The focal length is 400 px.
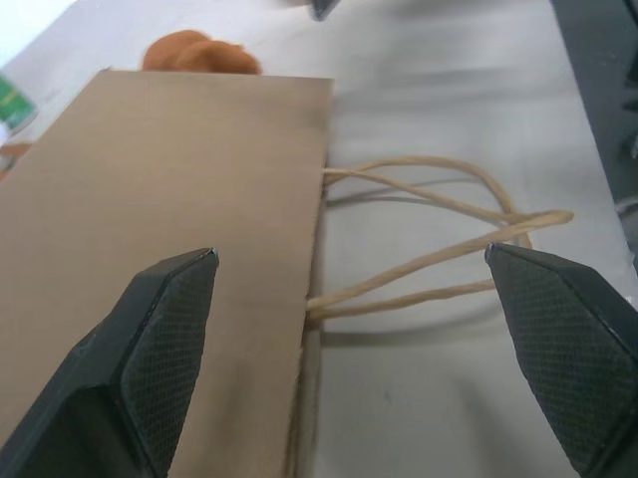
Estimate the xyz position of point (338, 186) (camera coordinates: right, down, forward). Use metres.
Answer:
(0.010, -0.027, 0.208)

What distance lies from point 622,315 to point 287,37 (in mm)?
352

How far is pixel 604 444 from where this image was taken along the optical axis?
0.062 m

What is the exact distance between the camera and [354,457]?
0.129 m

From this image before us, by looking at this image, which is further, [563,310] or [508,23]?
[508,23]

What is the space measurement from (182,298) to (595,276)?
78 mm

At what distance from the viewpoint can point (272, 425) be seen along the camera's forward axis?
0.451ft

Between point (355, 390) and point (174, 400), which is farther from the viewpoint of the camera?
point (355, 390)

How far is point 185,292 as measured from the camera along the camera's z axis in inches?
3.12

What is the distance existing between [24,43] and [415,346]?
578 mm

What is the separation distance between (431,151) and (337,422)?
14.1 centimetres

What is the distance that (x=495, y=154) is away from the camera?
19.5 centimetres

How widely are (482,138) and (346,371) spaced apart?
0.138m

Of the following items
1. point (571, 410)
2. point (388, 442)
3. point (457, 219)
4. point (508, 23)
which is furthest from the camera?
point (508, 23)

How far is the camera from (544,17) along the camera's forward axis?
26.0 centimetres

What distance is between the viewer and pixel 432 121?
0.223m

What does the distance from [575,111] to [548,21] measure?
96mm

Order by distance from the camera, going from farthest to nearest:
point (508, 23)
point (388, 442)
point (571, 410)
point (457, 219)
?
point (508, 23)
point (457, 219)
point (388, 442)
point (571, 410)

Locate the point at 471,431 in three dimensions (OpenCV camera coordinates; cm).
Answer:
(4.7, 6.0, 12.2)

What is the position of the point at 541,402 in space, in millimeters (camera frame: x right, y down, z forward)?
(45, 33, 79)

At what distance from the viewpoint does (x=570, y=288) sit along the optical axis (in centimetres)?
7.0

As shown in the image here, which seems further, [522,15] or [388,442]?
[522,15]

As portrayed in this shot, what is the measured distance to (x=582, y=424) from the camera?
67mm
